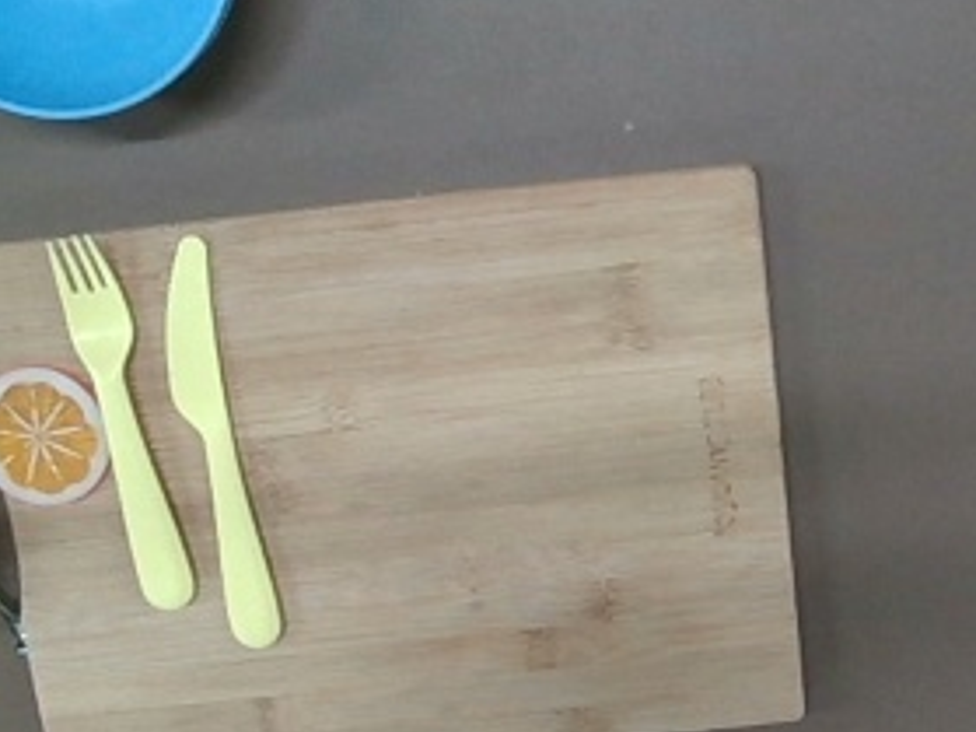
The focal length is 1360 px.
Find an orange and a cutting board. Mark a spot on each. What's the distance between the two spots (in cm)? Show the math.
Orange: pixel (33, 422), depth ≈ 55.3 cm
Cutting board: pixel (508, 394), depth ≈ 55.7 cm
Difference in the image plane ≈ 19.5 cm
Depth difference = 55.7 - 55.3 = 0.4 cm
Distance = √(difference in the image plane² + depth difference²) = √(19.5² + 0.4²) = 19.5 cm
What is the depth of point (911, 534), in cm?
58.2
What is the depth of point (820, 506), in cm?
57.9
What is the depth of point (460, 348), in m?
0.553
